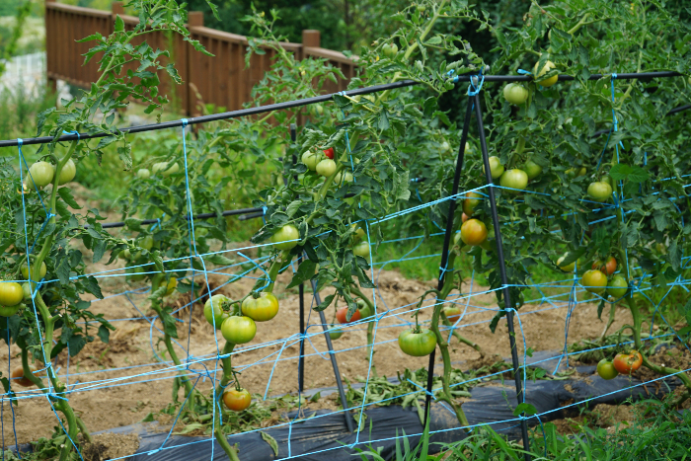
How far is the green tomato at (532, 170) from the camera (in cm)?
435.1
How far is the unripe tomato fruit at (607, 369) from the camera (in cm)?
453.0
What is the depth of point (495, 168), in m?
4.327
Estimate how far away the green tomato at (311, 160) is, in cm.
422.4
